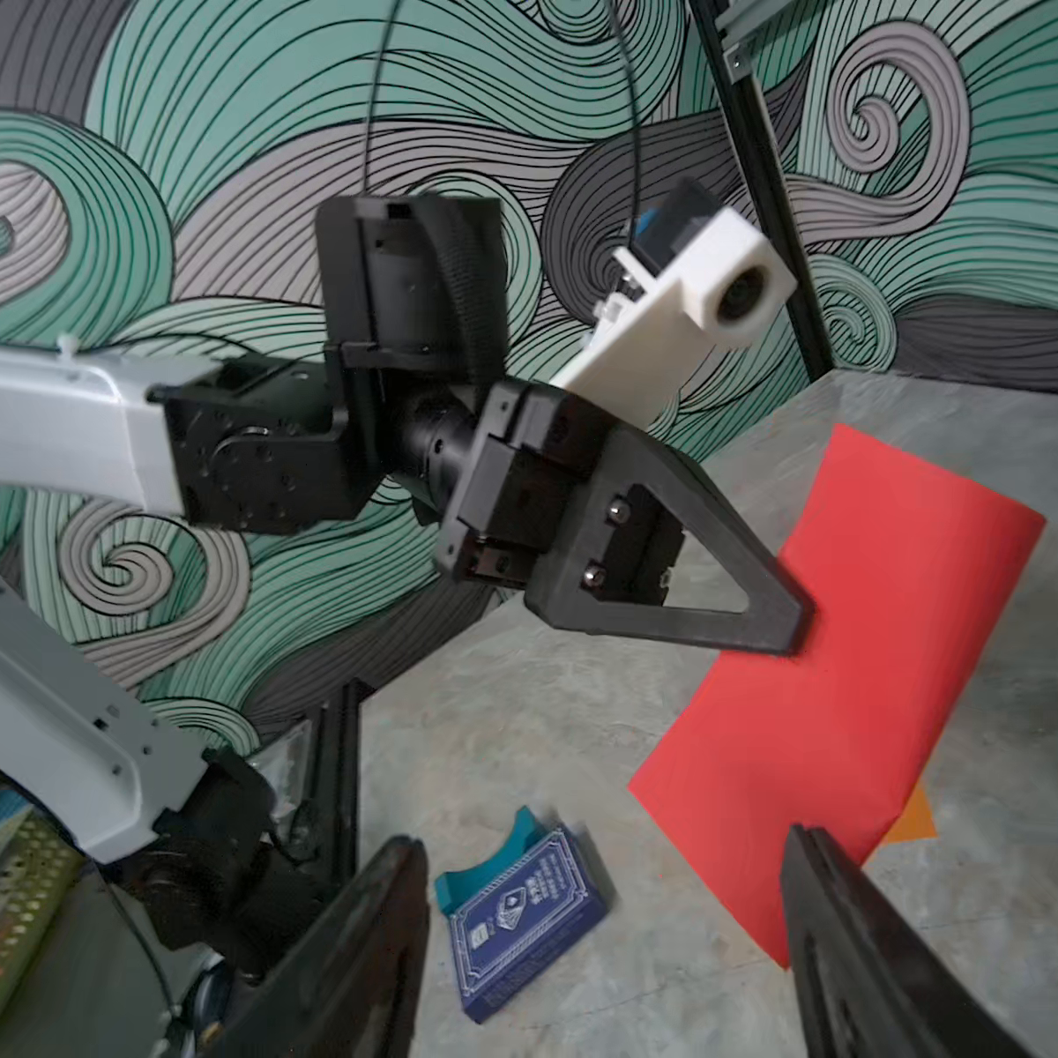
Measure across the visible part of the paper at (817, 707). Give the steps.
Physical span ≈ 11.6 cm
Edge pixels: (711, 892), (954, 473)
Apparent span = √((954 - 711)² + (892 - 473)²) = 484 px
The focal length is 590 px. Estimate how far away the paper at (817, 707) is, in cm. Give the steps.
Depth = focal length · physical span / apparent span = 590 · 11.6 / 484 = 14.1 cm
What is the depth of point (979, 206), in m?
0.526
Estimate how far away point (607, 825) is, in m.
0.401
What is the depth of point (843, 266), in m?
0.693
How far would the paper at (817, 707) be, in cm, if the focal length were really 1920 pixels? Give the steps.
Depth = focal length · physical span / apparent span = 1920 · 11.6 / 484 = 46.0 cm
